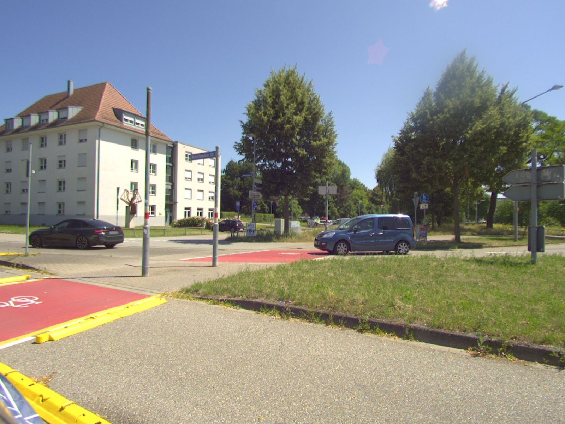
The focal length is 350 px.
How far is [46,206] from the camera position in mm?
43712

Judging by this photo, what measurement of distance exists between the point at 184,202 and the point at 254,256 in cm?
3904

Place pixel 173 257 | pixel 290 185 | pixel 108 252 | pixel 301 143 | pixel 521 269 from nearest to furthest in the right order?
1. pixel 521 269
2. pixel 173 257
3. pixel 108 252
4. pixel 301 143
5. pixel 290 185

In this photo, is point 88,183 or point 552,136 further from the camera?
point 88,183

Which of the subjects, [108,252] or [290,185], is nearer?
[108,252]

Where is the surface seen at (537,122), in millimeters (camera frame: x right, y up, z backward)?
(15095, 5141, -20875)

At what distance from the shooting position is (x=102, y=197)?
39625 millimetres

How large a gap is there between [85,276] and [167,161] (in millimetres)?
42132

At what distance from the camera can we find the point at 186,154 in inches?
2059

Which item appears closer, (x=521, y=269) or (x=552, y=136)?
(x=521, y=269)

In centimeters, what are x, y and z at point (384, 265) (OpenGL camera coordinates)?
(295, -150, -1020)

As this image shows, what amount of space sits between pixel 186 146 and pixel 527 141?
43161 mm

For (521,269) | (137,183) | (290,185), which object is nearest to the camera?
(521,269)

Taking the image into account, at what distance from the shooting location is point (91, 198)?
39.8 meters

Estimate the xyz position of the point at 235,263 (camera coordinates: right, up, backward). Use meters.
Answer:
(-1.65, -1.75, -12.43)

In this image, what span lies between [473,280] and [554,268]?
12.8 ft

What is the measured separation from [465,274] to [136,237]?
531 inches

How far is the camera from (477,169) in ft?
65.9

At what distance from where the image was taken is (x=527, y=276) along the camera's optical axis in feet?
27.9

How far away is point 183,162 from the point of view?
5182 cm

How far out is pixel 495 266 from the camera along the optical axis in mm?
10100

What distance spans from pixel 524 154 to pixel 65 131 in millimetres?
45375

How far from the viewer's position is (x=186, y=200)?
5230cm
